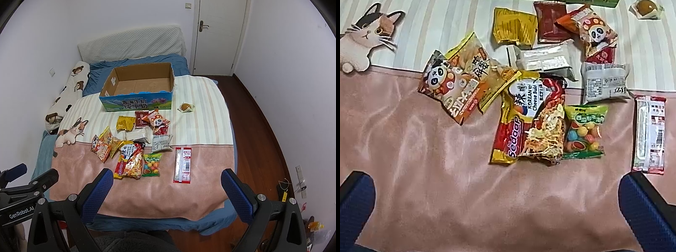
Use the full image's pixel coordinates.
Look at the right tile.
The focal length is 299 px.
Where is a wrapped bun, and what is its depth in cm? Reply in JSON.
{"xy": [647, 8], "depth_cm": 55.8}
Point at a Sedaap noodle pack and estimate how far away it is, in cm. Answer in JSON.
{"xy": [531, 121], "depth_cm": 49.1}
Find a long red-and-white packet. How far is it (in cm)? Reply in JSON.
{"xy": [651, 135], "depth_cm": 46.9}
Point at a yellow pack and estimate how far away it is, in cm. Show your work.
Pixel: (515, 25)
Edge pixels: (492, 25), (537, 31)
Apparent size = √((537 − 492)² + (31 − 25)²) = 45 px
Real size ≈ 8.6 cm
Distance from the camera = focal length × real size ÷ apparent size = 299 × 8.6 ÷ 45 = 57.1 cm
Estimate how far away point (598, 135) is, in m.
0.476
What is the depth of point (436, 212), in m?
0.446
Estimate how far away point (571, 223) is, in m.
0.436
